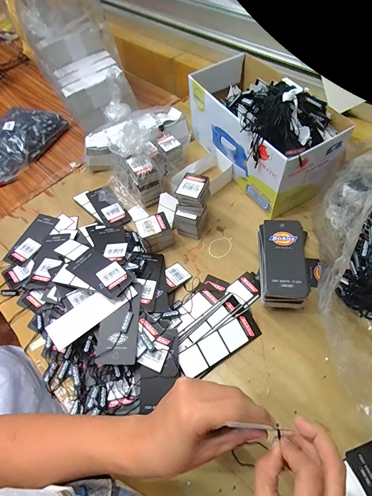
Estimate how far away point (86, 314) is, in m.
0.39
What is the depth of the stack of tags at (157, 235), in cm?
47.2
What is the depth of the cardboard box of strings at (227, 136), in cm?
50.9
